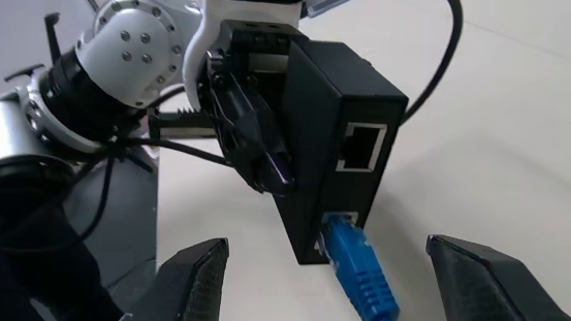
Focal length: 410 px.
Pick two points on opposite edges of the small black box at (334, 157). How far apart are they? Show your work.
Actual size ~ 7.3 cm
Opposite edges: (317, 262), (352, 51)
Apparent size = sqrt((352 - 317)**2 + (262 - 51)**2) = 214 px
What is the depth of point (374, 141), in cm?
11.9
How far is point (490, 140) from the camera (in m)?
0.30
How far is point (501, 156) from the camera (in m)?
0.28
